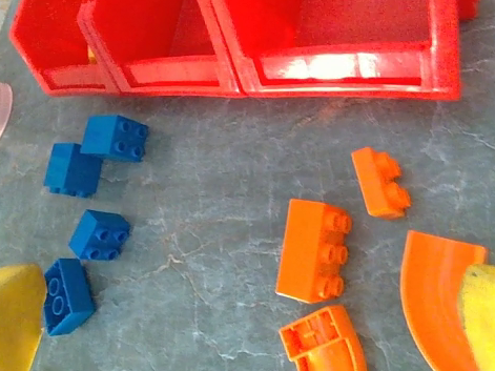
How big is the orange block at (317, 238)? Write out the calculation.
Real span ≈ 4.7 cm
Opposite edges: (307, 302), (323, 203)
Span in the image = √((323 − 307)² + (302 − 203)²) = 100 px
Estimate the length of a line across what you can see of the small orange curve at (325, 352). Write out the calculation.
Real span ≈ 3.4 cm
Opposite edges: (295, 364), (359, 341)
Span in the image = √((359 − 295)² + (364 − 341)²) = 68 px
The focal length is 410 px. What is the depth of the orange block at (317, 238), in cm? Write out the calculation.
Depth = focal length × real span / span in the image = 410 × 4.7 / 100 = 19.3 cm
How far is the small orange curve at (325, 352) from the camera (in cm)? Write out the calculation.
Depth = focal length × real span / span in the image = 410 × 3.4 / 68 = 20.5 cm
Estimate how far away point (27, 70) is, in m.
0.500
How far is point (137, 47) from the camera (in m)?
0.320
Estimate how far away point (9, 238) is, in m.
0.420
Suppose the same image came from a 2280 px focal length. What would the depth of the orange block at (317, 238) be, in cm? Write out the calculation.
Depth = focal length × real span / span in the image = 2280 × 4.7 / 100 = 107.2 cm
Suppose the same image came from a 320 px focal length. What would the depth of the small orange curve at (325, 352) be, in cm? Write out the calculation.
Depth = focal length × real span / span in the image = 320 × 3.4 / 68 = 16.0 cm
